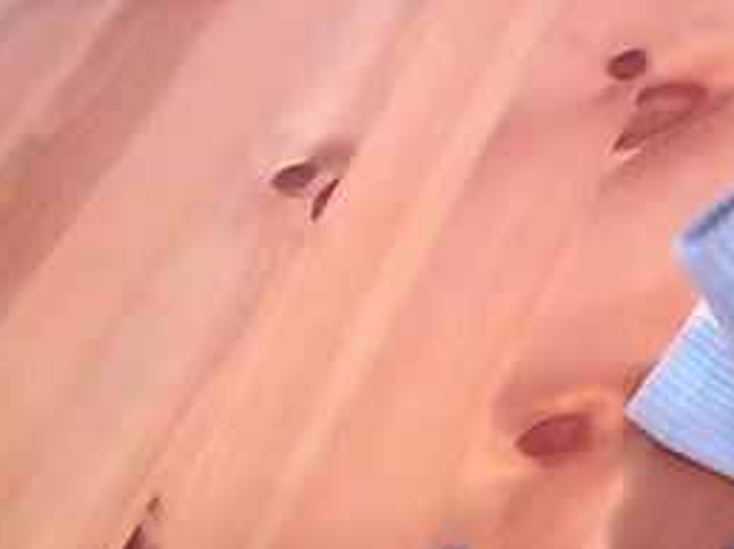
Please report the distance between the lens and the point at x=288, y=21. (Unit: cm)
Roughly 52.4 cm.

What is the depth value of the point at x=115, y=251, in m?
It's about 0.486 m away.

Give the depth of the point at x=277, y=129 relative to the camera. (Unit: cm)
Somewhere near 49.5 cm.

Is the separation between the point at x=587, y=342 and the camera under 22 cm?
Nope

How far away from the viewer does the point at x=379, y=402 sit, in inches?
16.3 in, roughly.

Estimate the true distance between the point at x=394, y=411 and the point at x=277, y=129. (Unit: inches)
That's roughly 5.3 in.

